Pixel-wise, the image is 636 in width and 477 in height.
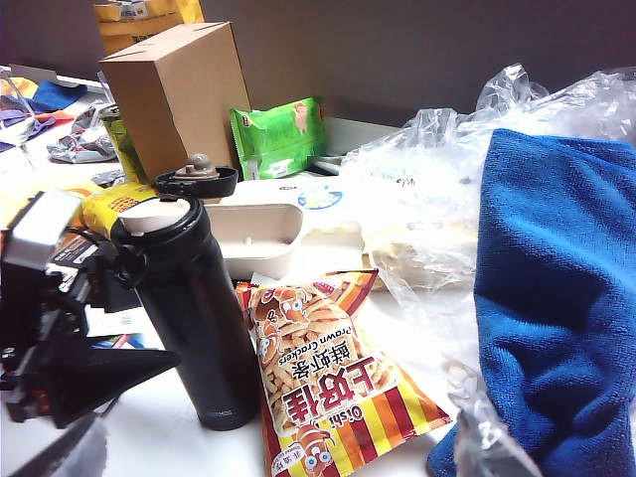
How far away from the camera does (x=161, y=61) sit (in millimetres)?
536

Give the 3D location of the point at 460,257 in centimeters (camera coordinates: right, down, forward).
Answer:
(12.8, 1.9, 42.2)

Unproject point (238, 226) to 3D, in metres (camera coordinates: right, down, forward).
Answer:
(-0.112, -0.014, 0.595)

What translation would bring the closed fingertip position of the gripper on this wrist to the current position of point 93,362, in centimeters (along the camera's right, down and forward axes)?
(-14.2, 4.5, 20.3)

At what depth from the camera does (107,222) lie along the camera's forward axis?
1.889 ft

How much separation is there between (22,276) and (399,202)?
0.369 metres

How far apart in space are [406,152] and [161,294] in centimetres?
32.6

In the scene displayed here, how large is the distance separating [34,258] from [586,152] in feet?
1.292

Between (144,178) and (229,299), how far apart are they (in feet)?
1.516

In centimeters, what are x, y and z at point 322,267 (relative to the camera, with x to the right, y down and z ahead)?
(-0.2, 3.7, 54.5)

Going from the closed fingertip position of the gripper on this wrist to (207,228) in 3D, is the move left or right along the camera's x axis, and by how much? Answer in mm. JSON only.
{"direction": "left", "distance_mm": 71}

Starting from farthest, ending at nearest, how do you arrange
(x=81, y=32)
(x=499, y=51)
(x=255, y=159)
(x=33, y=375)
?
(x=81, y=32)
(x=255, y=159)
(x=499, y=51)
(x=33, y=375)

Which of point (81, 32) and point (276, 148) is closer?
point (276, 148)

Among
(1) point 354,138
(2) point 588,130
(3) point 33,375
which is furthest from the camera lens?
(1) point 354,138

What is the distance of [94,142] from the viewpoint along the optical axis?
912mm

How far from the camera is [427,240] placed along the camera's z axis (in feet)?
1.504

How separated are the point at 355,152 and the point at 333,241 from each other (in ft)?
0.395

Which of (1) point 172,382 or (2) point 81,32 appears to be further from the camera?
(2) point 81,32

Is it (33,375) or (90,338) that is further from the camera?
(90,338)

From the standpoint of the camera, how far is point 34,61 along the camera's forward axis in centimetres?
148.9

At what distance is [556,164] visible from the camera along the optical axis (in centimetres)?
34.5

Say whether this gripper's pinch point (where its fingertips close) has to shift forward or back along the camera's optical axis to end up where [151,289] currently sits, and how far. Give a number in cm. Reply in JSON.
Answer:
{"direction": "forward", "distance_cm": 20.1}

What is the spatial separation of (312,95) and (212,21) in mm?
243

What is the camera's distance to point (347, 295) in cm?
39.0

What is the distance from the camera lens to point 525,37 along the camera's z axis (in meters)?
0.556

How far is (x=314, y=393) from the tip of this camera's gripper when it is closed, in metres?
0.267

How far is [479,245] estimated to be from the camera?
0.355m
